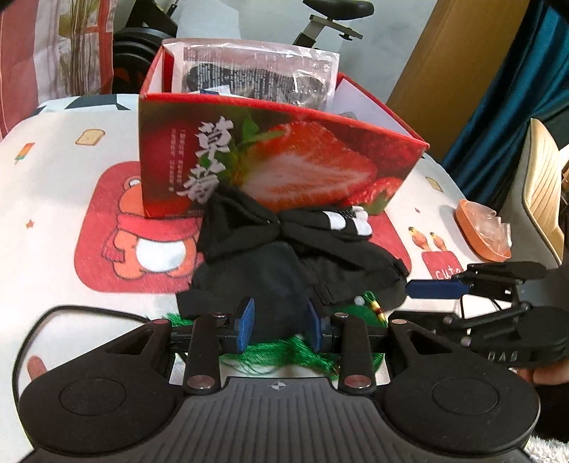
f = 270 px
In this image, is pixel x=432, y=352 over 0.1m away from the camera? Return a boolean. False
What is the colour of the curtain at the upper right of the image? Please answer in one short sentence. The curtain is dark teal blue.
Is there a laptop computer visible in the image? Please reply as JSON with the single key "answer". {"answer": "no"}
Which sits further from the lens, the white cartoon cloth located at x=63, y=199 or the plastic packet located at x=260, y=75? The plastic packet.
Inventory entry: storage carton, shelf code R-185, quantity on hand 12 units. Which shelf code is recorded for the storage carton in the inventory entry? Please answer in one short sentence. The recorded shelf code is R-185.
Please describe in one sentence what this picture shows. A black gripper is positioned over a table with a patterned white covering, on which lie a strawberry-printed box, dark folded fabric and a green item.
